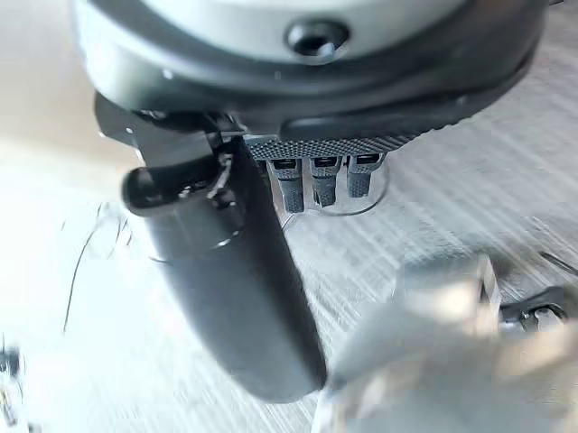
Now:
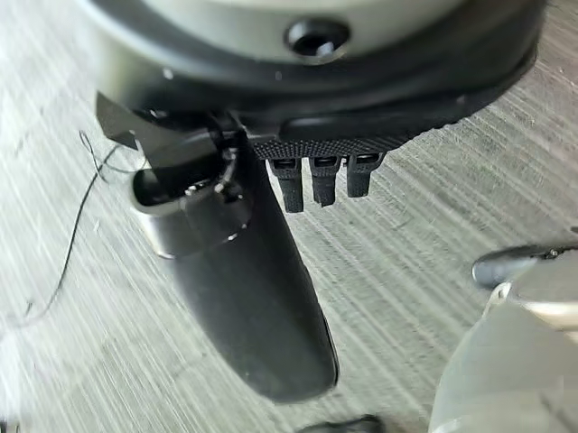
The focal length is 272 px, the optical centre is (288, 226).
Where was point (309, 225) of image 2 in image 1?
hidden
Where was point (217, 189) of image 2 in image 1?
moved
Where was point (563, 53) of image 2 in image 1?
hidden
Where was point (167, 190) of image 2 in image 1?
on the gripper
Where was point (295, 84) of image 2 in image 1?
on the gripper
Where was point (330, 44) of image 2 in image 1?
on the gripper
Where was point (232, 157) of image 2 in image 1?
on the gripper
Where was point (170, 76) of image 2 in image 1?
on the gripper
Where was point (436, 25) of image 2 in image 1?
on the gripper
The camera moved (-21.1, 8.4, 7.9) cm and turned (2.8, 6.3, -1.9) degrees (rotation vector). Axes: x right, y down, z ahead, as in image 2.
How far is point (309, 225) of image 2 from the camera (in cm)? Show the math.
Same point in image 1: hidden, so can't triangulate
Depth by eye ≈ 63.0 cm
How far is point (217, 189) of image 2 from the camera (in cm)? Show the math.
Same point in image 1: it moved, so can't triangulate
Depth by eye ≈ 6.1 cm
